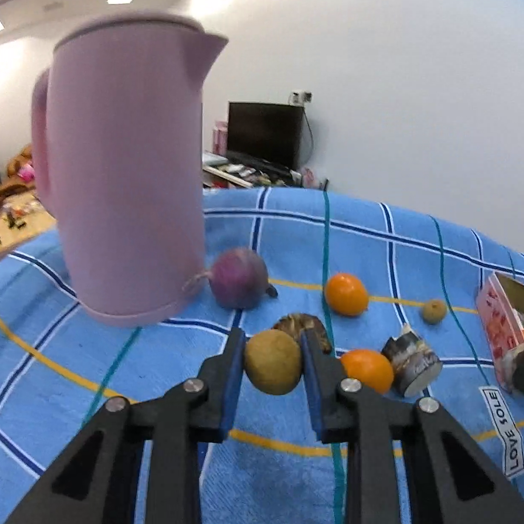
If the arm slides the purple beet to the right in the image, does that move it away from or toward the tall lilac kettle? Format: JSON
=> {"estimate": "away from"}
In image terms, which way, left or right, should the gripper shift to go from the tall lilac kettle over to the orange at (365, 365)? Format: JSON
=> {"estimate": "right"}
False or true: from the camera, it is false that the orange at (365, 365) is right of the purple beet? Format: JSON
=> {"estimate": "false"}
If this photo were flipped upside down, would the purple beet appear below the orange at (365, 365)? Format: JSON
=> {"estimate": "yes"}
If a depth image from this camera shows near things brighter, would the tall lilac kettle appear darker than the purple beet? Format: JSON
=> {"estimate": "no"}
